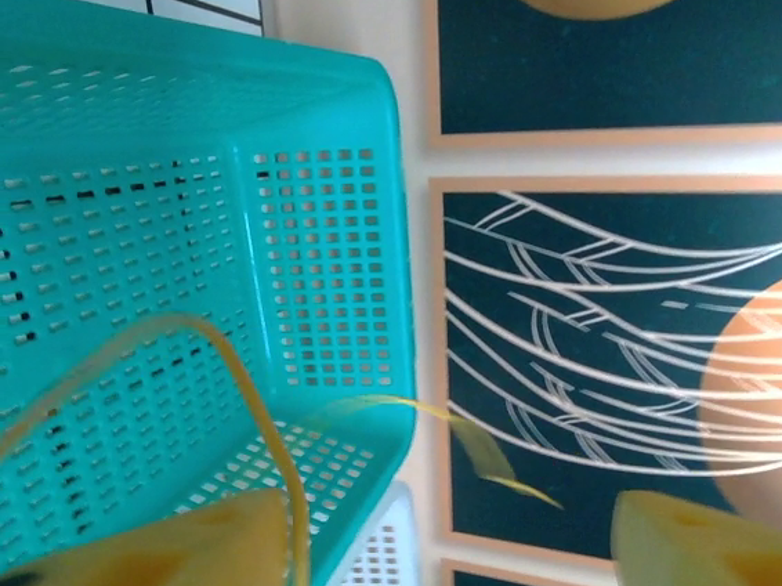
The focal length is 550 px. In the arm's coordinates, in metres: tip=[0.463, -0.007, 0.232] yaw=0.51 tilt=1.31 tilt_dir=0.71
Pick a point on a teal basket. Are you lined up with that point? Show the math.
Teal basket: pixel (210, 173)
Going straight down, the gripper lands: left of the picture
Gap right in the picture ≈ 0.210 m
Gap up in the picture ≈ 0.054 m
Picture right, in the arm's axes = (cos(yaw), sin(yaw)) = (cos(0.51), sin(0.51)) = (0.873, 0.488)
Picture up, in the arm's axes = (-sin(yaw), cos(yaw)) = (-0.488, 0.873)
Move = gap right · picture right + gap up · picture up = 0.210 · (0.873, 0.488) + 0.054 · (-0.488, 0.873) = (0.157, 0.150) m
New position = tip + move = (0.463, -0.007) + (0.157, 0.150) = (0.620, 0.143) m
Length of the move = √(0.157² + 0.150²) = 0.217 m
Lined up (within 0.02 m)? 0.217 ≥ 0.02, so no
